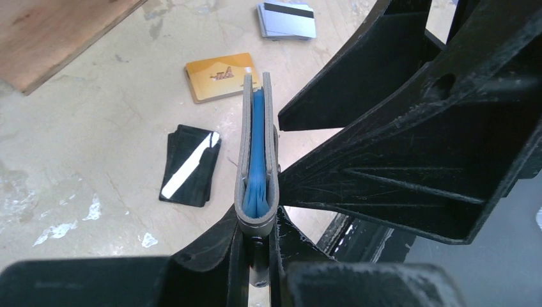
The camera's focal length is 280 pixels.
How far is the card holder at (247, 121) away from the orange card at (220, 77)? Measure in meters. 0.293 m
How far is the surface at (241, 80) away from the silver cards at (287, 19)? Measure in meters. 0.134 m
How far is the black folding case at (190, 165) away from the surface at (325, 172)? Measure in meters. 0.268 m
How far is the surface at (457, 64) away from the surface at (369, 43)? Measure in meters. 0.071 m
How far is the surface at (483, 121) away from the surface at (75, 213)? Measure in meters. 0.373 m
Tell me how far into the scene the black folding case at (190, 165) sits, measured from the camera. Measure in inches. 13.6 in
